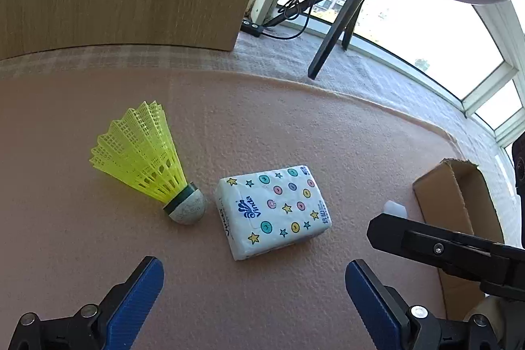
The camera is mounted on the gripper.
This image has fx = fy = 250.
1. If I drag the yellow shuttlecock straight away from the patterned tissue pack, which way does it move in the image, right or left?
left
2. Suppose the yellow shuttlecock stays put and the patterned tissue pack gets nudged away from it. Seen from the camera, does the patterned tissue pack slide right or left?
right
